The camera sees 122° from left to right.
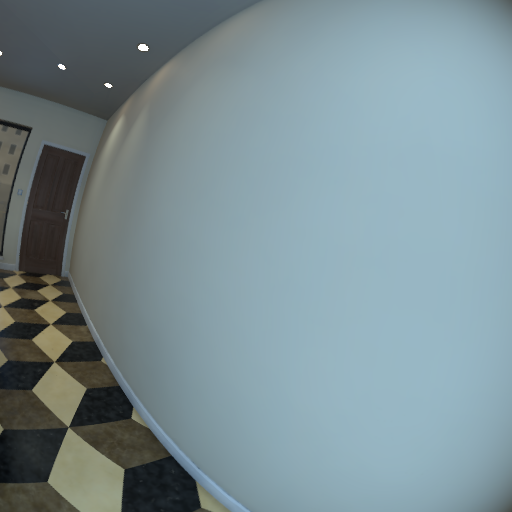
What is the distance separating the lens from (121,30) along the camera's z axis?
1.17 meters

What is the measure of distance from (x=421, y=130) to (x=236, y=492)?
1.32 meters

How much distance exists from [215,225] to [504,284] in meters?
0.84

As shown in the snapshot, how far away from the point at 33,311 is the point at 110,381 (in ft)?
4.45

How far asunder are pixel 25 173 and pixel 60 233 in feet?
3.79

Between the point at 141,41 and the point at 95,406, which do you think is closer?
the point at 95,406

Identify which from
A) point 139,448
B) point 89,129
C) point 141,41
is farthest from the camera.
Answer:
point 89,129

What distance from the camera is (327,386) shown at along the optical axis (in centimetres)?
50.5

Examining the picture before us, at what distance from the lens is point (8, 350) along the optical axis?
96.8 cm

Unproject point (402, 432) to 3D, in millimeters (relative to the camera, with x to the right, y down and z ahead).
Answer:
(331, 398, 366)

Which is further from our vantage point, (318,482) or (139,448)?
(139,448)

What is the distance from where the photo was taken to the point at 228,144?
0.84 meters

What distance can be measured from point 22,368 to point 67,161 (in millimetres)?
3233

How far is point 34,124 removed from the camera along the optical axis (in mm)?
2130

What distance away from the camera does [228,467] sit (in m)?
0.65

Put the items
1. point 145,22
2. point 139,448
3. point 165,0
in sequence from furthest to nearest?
point 145,22
point 165,0
point 139,448

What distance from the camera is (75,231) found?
3049 mm

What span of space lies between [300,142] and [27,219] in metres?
4.02

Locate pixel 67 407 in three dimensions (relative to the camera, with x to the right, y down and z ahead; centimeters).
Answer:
(-105.9, 85.1, 85.8)

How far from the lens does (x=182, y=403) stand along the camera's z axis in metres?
0.84

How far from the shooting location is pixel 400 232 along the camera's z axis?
1.483 ft

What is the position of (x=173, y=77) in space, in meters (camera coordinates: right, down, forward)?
(-0.640, -1.384, 1.425)

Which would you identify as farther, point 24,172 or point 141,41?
point 24,172
